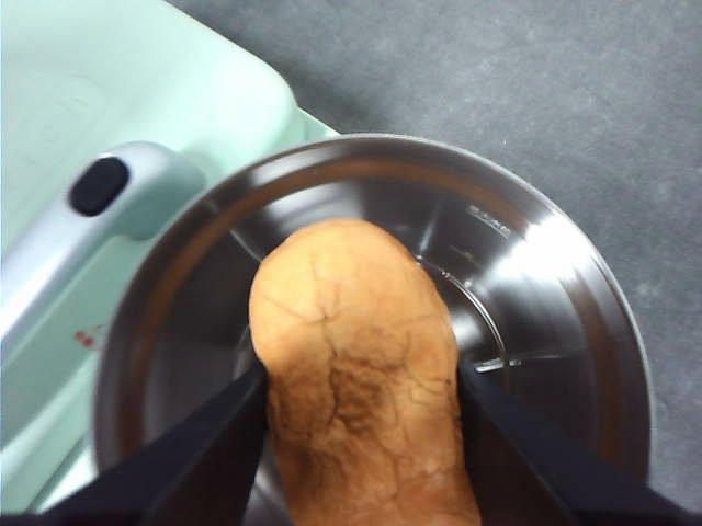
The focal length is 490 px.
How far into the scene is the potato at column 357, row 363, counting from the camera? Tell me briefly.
The depth of the potato at column 357, row 363 is 11.1 centimeters.
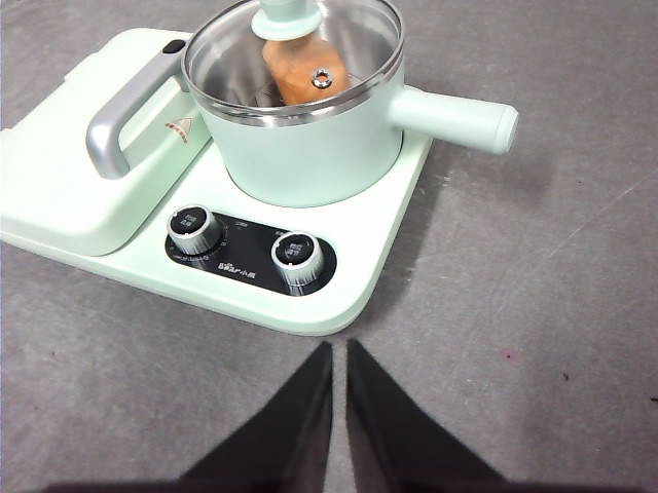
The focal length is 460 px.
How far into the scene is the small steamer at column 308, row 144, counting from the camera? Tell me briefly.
The depth of the small steamer at column 308, row 144 is 30.5 centimeters.
